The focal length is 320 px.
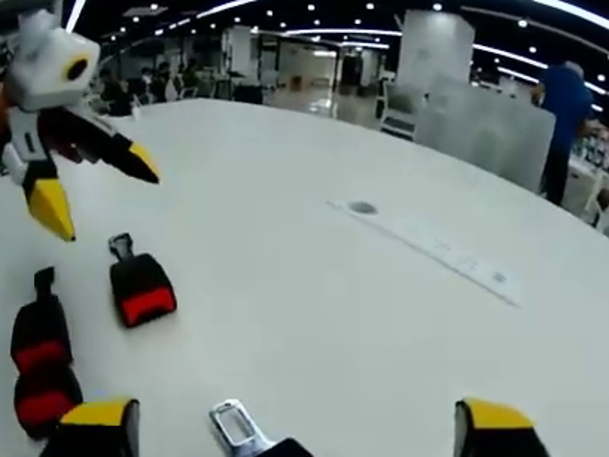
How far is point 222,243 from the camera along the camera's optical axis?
1.119ft

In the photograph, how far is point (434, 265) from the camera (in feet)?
1.121

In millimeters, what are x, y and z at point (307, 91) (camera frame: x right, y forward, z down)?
(93, 6006, -2810)

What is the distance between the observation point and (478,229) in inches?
17.60

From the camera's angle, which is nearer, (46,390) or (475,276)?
(46,390)

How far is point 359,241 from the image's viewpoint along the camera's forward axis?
14.65 inches

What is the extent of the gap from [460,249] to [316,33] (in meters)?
6.971

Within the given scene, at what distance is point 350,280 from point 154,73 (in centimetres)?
689.0

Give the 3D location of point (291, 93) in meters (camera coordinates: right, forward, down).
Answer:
(-0.236, 6.012, -2.782)

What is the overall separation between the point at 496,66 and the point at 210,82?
18.647 feet

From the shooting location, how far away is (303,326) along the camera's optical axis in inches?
9.63

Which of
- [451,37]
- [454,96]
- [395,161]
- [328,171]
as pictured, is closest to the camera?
[328,171]

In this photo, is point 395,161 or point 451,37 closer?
point 395,161

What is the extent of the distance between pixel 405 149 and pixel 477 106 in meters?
0.321

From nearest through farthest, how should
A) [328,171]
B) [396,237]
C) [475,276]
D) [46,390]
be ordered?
[46,390]
[475,276]
[396,237]
[328,171]

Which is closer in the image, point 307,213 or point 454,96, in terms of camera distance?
point 307,213

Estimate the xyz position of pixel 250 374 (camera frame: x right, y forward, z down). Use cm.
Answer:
(-3.7, 19.9, 10.1)

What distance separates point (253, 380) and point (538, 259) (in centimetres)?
45.2

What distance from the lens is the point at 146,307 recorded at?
0.716ft

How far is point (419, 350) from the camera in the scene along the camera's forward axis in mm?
230

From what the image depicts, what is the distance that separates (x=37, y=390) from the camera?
0.400 feet

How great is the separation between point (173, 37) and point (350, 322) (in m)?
7.420

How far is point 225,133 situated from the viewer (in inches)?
32.65
